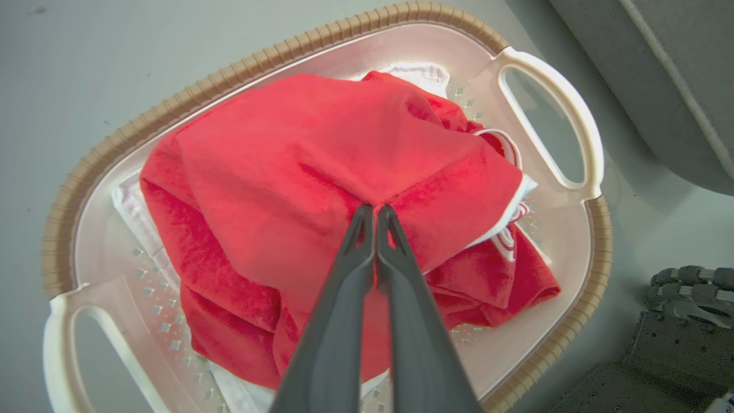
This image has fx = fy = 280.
the depth at the surface at (79,197)? [centimeters] Leave out the unit. 13.5
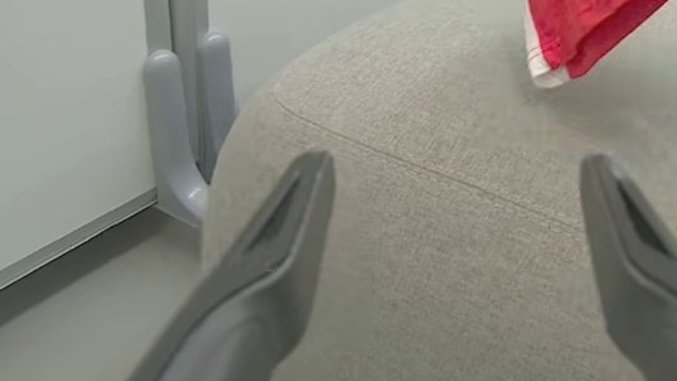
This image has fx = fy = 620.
the depth at the surface at (625,285)? [centimeters] Leave out the unit. 8.0
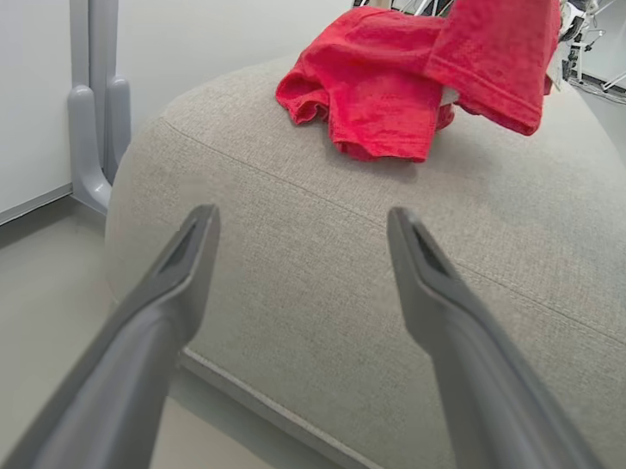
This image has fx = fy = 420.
the depth at the surface at (467,137)? [centimeters] Leave out the unit. 42.3
